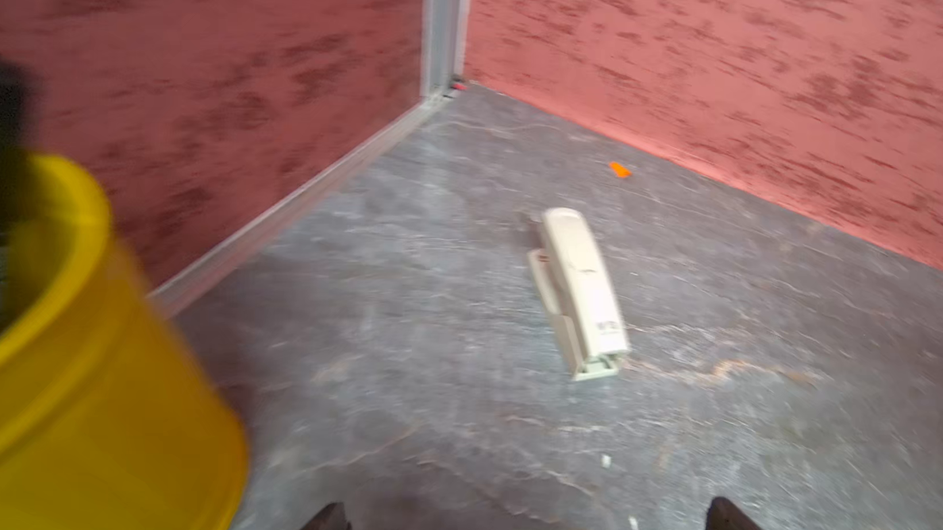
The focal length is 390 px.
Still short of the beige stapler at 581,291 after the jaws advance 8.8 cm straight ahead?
Yes.
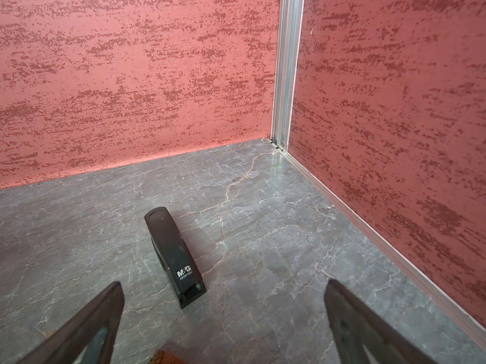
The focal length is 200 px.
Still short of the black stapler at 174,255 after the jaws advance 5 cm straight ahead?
Yes.
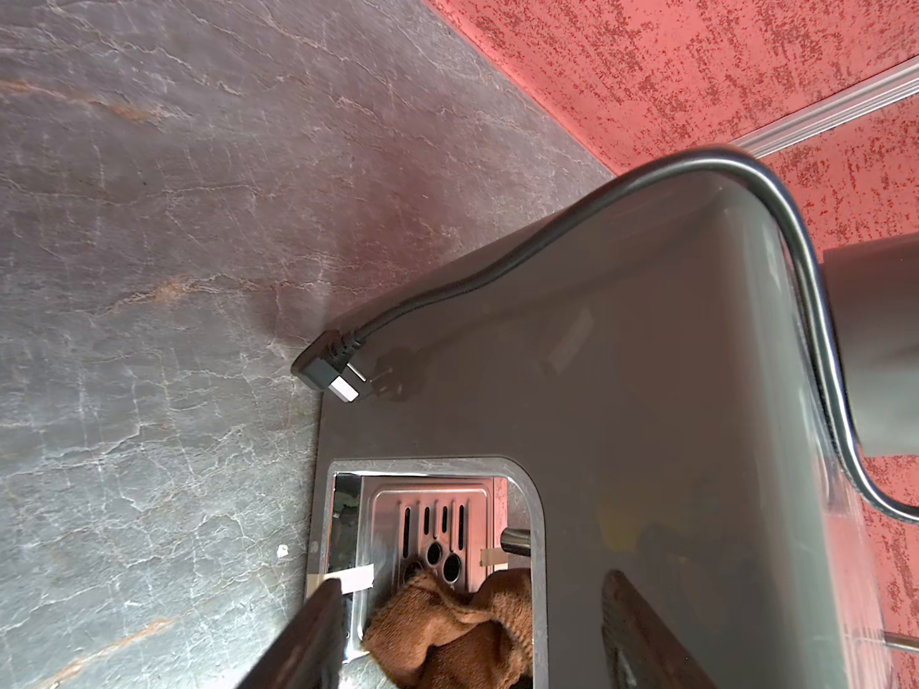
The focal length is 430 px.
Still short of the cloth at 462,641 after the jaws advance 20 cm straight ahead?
No.
